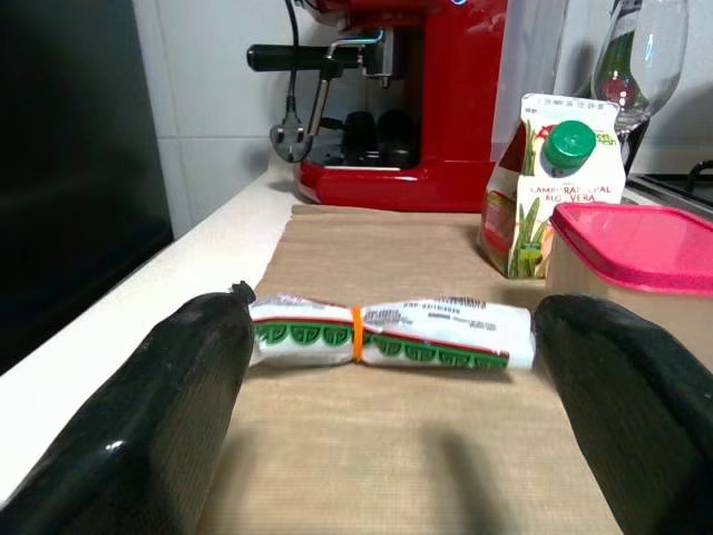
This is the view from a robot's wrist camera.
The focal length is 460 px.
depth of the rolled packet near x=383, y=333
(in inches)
7.1 in.
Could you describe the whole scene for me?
Two dark gripper fingers reach in from either side towards a white, green and red packet that is rolled up on a brown mat. Behind it are a carton with a green cap, a tub with a pink lid and a wine glass. A red espresso machine stands at the back against a white tiled wall.
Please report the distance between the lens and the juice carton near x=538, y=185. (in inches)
10.5 in.
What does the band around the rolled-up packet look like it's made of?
It looks like a stretchy rubber band.
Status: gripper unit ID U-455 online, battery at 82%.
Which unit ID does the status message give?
It's U-455.
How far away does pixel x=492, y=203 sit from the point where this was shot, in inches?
11.9 in.
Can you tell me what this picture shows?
It shows a rolled packet held closed with an orange band, lying between two dark gripper fingers on a kitchen counter with a red coffee machine behind it.
